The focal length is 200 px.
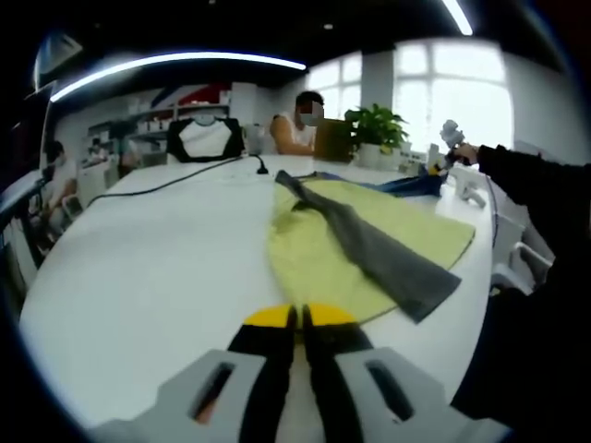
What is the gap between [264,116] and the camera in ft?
15.66

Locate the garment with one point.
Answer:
(369, 231)

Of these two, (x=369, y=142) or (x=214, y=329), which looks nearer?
(x=214, y=329)

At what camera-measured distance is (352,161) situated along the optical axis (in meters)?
1.07

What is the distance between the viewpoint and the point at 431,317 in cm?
11.4

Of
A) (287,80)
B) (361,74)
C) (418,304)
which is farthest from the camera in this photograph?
(287,80)

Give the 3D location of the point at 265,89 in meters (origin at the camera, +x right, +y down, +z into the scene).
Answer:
(-1.007, -3.683, 4.523)

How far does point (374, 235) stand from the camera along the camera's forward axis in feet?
0.71

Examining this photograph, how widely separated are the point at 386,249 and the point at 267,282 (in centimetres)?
12.7

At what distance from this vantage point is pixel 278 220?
256 mm

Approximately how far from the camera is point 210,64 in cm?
311.6

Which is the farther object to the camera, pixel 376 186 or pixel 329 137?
pixel 329 137

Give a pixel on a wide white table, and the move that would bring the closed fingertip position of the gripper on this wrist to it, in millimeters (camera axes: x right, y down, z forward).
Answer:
(157, 268), offset (-138, -2, 21)

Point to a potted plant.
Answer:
[377, 130]

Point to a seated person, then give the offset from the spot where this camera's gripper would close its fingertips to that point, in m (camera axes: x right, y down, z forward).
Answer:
(294, 125), offset (-0.048, -0.744, 1.188)

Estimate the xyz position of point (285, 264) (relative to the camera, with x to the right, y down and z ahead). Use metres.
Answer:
(-0.014, 0.042, 0.175)

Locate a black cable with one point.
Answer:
[176, 181]

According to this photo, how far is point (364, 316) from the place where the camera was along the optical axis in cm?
12.2

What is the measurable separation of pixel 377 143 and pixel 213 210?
2.997 feet

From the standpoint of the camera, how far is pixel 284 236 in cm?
22.1

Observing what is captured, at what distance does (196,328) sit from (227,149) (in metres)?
1.11

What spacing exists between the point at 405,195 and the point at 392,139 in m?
0.60
